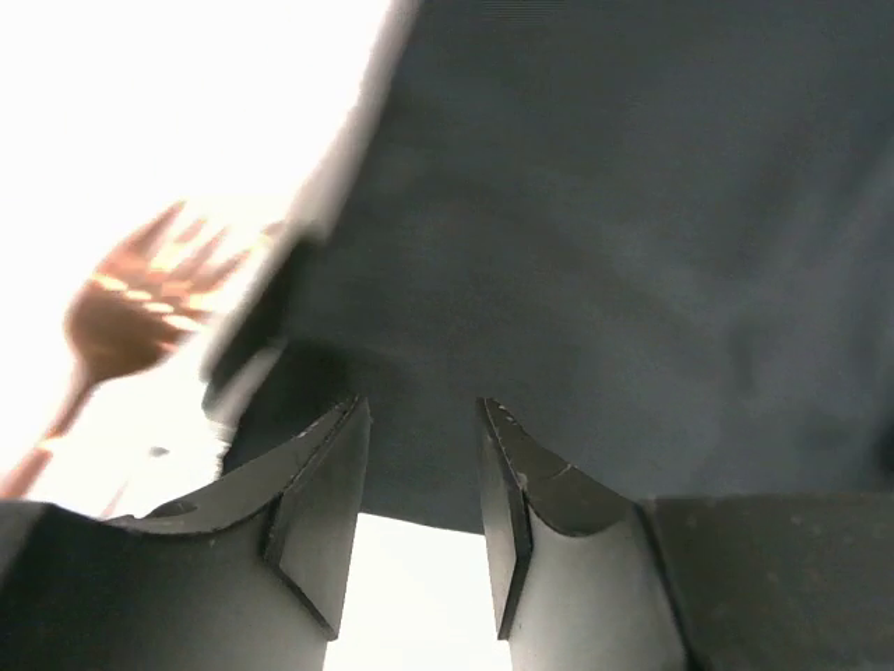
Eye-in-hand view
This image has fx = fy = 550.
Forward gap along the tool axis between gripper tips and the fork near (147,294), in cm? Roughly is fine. around 2cm
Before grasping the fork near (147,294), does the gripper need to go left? yes
